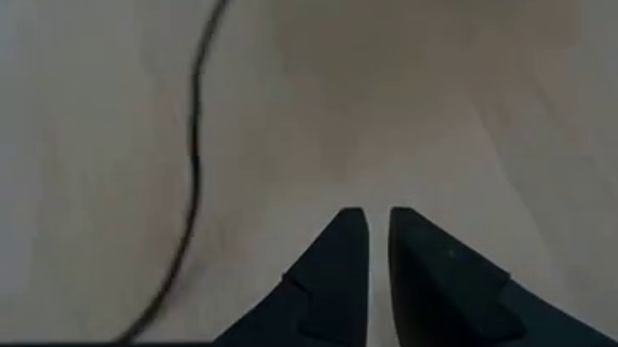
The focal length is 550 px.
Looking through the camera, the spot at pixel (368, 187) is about 13.9 cm away.
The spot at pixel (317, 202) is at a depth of 14.2 cm.
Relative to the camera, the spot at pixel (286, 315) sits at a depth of 6.5 cm.
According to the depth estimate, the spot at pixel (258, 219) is 14.5 cm from the camera.
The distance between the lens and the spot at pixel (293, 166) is 14.8 cm.
